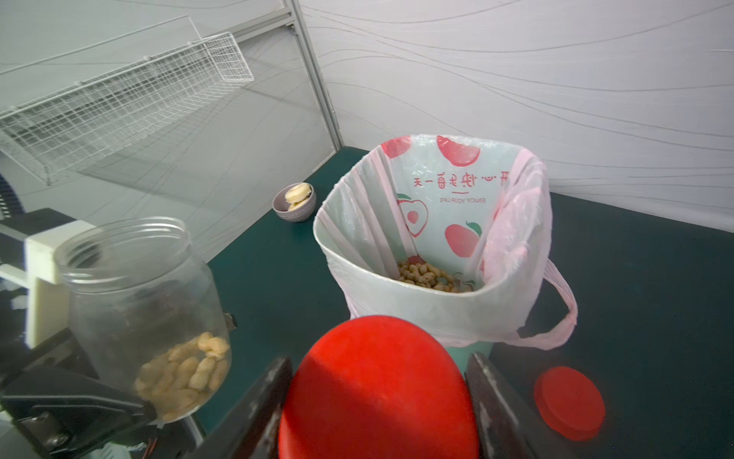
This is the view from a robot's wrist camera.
### What depth would a depth sensor at the camera report for the point at column 223, row 225?
(a) 107 cm
(b) 38 cm
(c) 76 cm
(d) 54 cm
(c) 76 cm

### The point at column 565, row 166 — depth?
(a) 105 cm
(b) 56 cm
(b) 56 cm

### More than 17 cm between the camera and the round red screw lid seen at column 377, row 389?
(a) Yes
(b) No
(b) No

### Compare the point at column 273, row 254 with the point at column 673, row 419: which one is closer to the camera?
(a) the point at column 273, row 254
(b) the point at column 673, row 419
(b) the point at column 673, row 419

